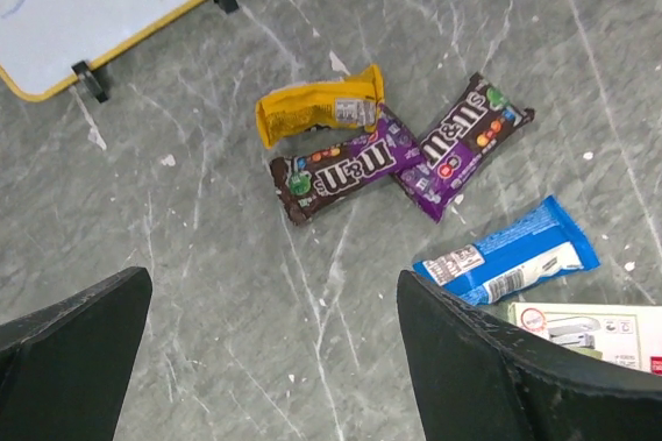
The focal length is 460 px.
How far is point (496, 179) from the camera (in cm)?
38.3
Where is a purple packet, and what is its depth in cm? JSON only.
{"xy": [483, 119], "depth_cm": 36.4}
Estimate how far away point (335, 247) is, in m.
0.391
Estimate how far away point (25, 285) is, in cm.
41.9
